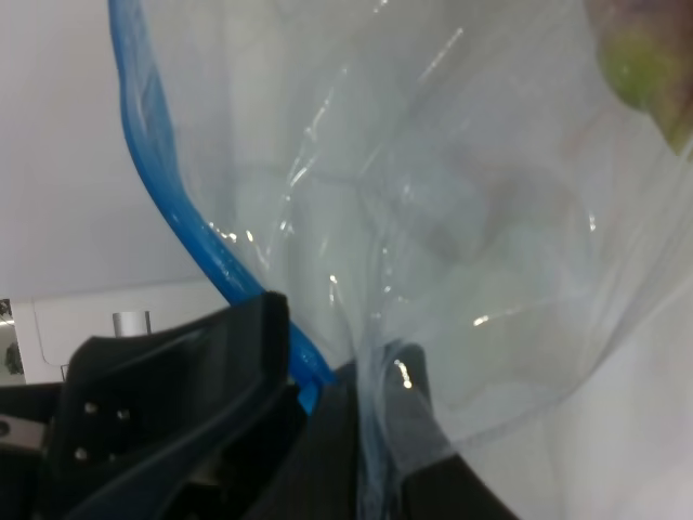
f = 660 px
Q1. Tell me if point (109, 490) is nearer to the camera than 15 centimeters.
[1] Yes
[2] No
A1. [1]

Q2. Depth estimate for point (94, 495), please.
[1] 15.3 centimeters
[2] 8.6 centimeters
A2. [2]

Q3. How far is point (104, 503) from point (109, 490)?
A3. 0.2 centimeters

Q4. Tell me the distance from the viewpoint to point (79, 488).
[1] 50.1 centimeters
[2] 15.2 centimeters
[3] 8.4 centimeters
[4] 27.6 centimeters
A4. [3]

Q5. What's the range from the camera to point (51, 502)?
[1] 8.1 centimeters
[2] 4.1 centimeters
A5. [1]

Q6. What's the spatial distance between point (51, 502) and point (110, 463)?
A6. 1.2 centimeters

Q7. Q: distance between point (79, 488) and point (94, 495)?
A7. 0.3 centimeters

